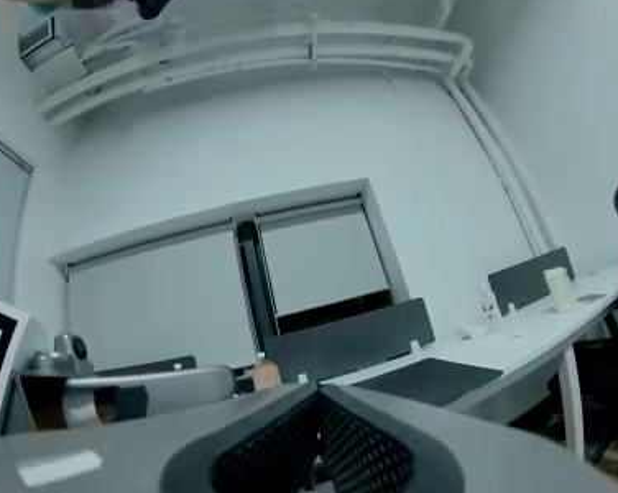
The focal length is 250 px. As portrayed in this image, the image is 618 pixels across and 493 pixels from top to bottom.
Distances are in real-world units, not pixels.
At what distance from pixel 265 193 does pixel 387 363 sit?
1089 mm

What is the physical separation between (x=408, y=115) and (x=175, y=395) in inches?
80.76

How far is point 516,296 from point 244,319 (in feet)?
5.060

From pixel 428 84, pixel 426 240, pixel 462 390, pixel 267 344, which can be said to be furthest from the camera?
pixel 428 84

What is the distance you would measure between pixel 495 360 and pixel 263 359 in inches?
32.46

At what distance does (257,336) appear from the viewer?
127.5 cm

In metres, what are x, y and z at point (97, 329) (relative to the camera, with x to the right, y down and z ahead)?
(-1.299, 0.485, 1.210)

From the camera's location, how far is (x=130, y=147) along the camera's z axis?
4.914ft

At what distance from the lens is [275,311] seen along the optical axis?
4.401ft

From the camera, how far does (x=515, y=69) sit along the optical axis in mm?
1347

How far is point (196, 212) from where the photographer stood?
4.363 feet

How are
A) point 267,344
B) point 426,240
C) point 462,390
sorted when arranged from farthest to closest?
point 426,240 > point 267,344 > point 462,390

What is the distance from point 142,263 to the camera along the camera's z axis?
4.453ft

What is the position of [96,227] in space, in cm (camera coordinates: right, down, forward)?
(-132.6, -13.5, 128.4)

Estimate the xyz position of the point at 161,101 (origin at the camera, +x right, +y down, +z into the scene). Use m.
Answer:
(-1.157, -1.151, 1.657)

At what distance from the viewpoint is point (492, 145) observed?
1560 millimetres

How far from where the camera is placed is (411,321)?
42.84 inches

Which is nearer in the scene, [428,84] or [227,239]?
[227,239]

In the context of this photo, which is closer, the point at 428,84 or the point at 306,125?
the point at 306,125

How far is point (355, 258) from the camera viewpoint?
1470 millimetres

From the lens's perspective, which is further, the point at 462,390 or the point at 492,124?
the point at 492,124

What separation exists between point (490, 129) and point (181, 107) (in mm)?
2418

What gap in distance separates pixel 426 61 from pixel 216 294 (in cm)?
249.2
